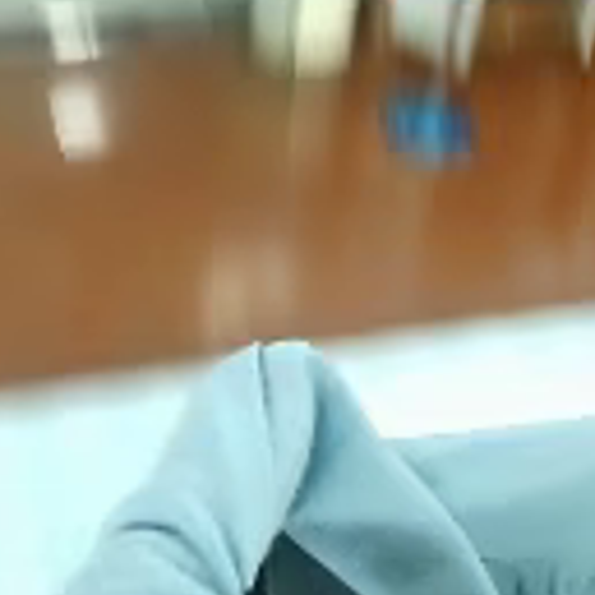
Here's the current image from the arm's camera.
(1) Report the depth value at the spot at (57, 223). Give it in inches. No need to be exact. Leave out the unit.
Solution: 44
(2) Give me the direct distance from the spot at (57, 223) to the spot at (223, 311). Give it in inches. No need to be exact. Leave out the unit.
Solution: 8
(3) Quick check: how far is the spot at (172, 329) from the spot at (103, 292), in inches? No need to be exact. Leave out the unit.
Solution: 3
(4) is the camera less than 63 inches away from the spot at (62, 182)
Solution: Yep
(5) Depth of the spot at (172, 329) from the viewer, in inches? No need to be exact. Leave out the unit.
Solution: 40
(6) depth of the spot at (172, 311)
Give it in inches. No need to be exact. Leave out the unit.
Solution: 40
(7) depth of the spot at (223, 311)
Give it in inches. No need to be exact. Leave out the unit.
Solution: 41
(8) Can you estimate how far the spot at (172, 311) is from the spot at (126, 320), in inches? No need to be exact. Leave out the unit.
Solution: 2
